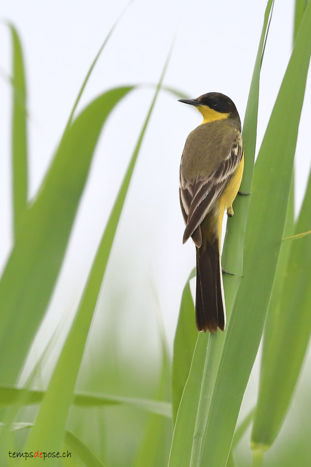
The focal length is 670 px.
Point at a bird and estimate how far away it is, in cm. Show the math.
Pixel: (210, 197)
Endpoints: (205, 331), (214, 92)
Size in the image = √((214 - 205)² + (331 - 92)²) = 239 px
Actual size ≈ 15.5 cm
Distance = focal length × actual size / size in the image = 670 × 15.5 / 239 = 43.5 cm
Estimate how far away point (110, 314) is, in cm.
45.7
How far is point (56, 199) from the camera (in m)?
0.35
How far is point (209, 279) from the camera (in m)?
0.38
